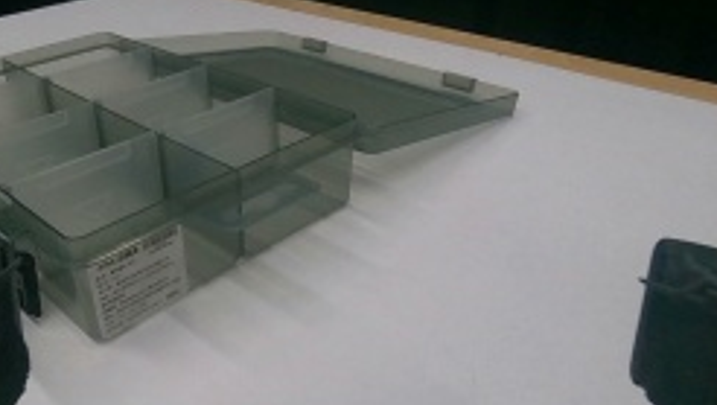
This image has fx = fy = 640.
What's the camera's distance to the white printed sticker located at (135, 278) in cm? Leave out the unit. 19.5
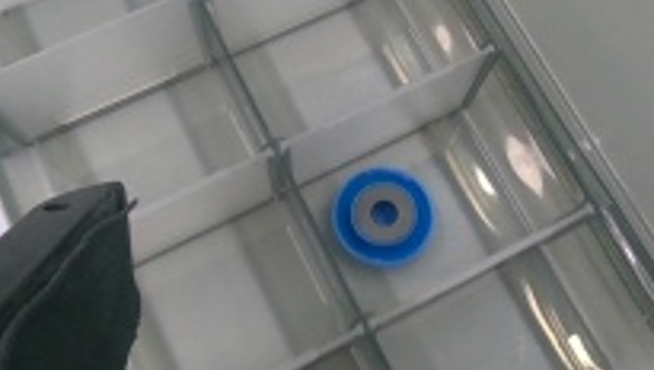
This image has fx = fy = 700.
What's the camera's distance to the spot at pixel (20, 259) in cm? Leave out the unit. 7.5
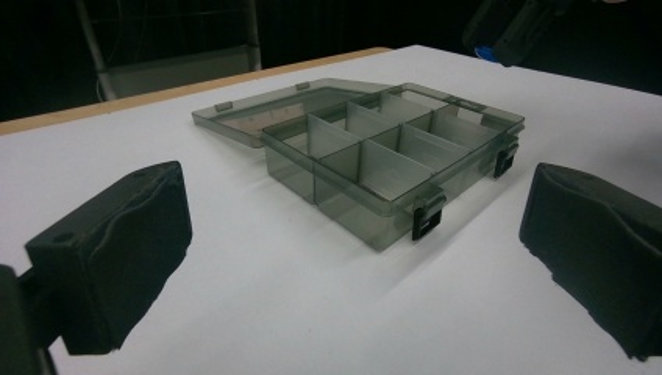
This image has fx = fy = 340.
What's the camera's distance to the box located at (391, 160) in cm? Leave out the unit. 23.9
